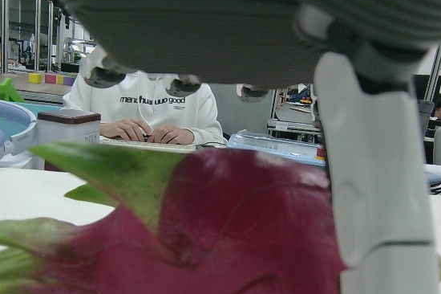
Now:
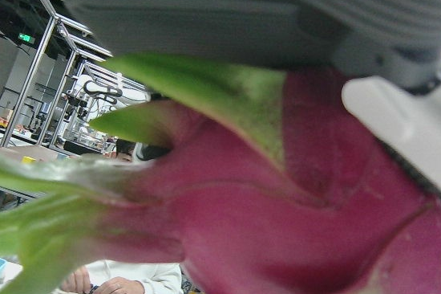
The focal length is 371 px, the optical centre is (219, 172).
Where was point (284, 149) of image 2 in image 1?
moved
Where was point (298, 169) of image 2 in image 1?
moved
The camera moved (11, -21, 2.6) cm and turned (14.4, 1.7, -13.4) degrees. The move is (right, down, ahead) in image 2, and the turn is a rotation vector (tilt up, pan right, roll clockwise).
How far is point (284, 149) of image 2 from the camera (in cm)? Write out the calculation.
Match in image 1: it moved, so can't triangulate
Depth by eye ~ 9.7 cm
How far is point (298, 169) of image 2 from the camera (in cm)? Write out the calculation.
Match in image 1: it moved, so can't triangulate
Depth by eye ~ 9.7 cm
